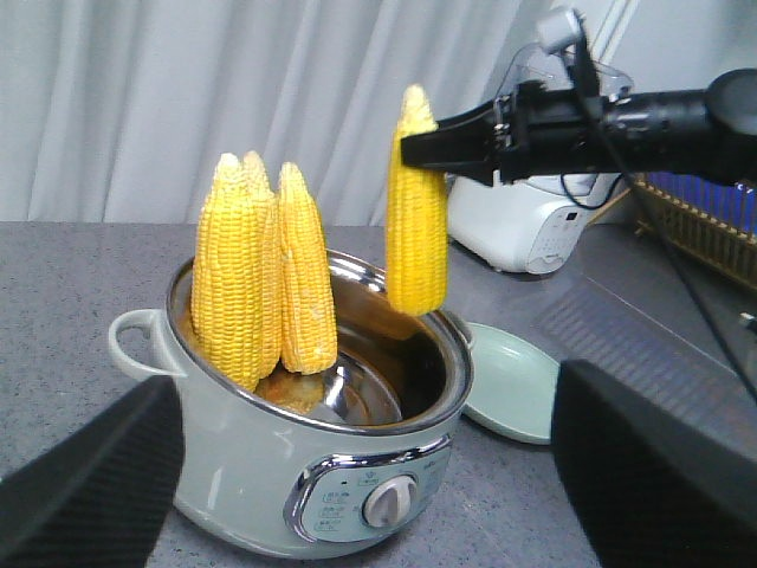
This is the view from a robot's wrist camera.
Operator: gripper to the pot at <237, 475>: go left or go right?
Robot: left
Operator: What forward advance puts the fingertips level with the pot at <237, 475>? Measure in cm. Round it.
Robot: 19
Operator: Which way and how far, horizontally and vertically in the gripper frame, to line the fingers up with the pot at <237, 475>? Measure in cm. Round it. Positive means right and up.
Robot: [-8, -19]
